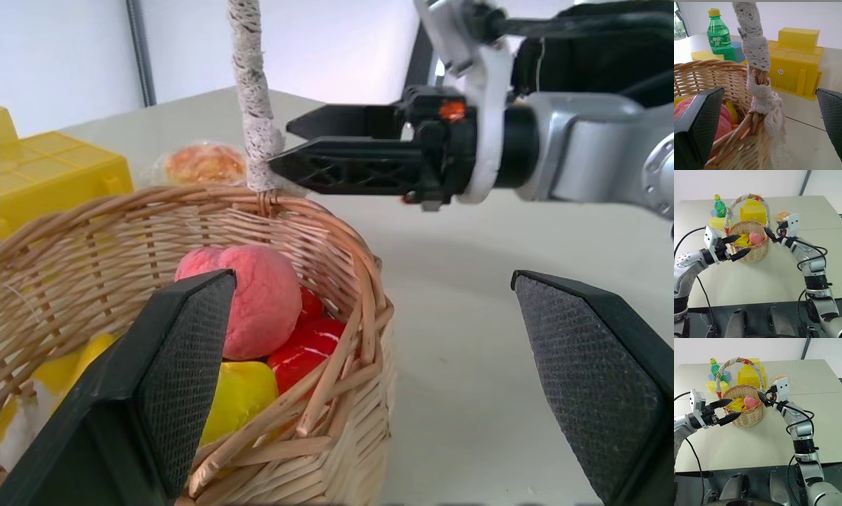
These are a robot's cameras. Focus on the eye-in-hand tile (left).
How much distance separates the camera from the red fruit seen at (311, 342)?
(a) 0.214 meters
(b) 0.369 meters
a
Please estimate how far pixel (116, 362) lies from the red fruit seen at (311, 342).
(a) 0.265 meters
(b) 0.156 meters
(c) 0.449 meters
b
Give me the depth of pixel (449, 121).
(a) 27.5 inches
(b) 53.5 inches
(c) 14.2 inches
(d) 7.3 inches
d
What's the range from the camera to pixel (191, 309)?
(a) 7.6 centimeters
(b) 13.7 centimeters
a
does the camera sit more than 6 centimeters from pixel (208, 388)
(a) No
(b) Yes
b
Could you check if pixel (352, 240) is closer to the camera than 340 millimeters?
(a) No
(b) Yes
b
